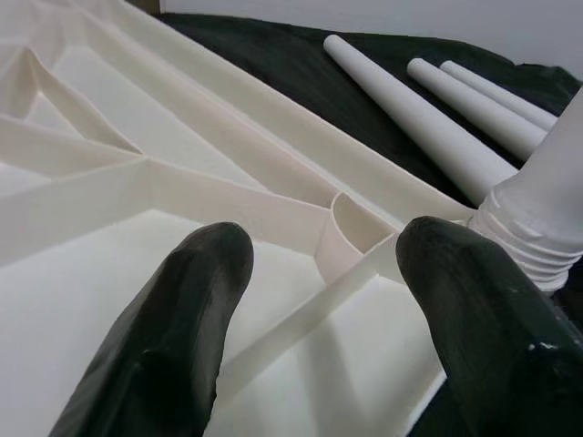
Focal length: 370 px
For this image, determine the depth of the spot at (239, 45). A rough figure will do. Around 18 inches.
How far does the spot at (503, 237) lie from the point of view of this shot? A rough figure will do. Around 7 inches.
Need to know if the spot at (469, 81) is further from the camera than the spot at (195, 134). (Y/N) Y.
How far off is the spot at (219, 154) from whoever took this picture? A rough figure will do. Around 9 inches.
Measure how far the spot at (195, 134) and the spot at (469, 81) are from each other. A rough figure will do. Around 18 inches.
